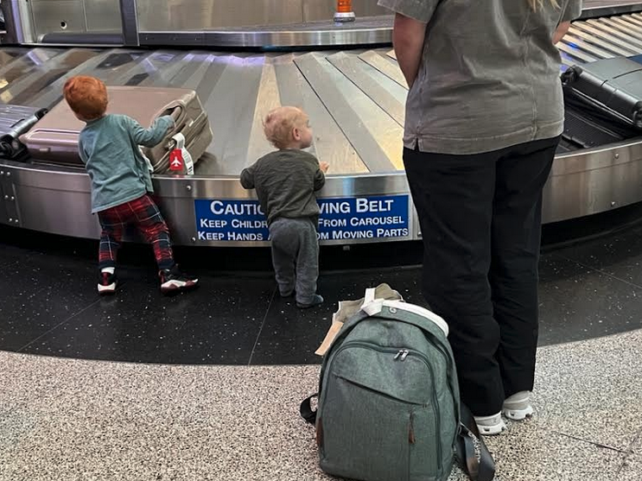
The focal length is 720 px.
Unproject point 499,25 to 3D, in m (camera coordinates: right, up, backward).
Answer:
(0.44, 0.52, -1.74)

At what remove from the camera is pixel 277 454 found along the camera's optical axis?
2075 millimetres

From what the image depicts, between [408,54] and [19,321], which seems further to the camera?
[19,321]

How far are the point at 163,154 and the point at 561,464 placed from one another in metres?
2.35

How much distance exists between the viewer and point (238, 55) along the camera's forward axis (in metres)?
4.81

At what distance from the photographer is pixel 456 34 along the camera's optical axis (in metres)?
1.74

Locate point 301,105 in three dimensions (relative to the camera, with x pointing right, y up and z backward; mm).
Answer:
(-105, 752, -4012)

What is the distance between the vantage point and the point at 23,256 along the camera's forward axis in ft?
12.9

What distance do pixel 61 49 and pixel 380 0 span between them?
15.1 ft

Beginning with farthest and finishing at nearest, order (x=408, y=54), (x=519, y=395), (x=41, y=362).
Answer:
(x=41, y=362), (x=519, y=395), (x=408, y=54)

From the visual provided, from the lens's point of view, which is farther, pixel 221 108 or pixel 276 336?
pixel 221 108

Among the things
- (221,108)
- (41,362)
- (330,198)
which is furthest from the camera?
(221,108)

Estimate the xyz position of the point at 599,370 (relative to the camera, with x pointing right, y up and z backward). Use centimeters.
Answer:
(96, -45, -248)

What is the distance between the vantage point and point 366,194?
3333mm

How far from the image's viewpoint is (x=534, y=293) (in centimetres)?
203

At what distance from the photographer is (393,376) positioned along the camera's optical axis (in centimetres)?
180

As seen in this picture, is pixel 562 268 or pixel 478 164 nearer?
pixel 478 164

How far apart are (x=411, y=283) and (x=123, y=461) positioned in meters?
1.68

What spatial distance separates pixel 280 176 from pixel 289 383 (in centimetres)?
98

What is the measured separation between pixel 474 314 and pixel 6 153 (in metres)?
3.05

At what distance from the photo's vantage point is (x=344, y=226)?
3.36 m

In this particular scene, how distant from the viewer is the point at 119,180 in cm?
329

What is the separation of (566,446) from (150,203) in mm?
2151
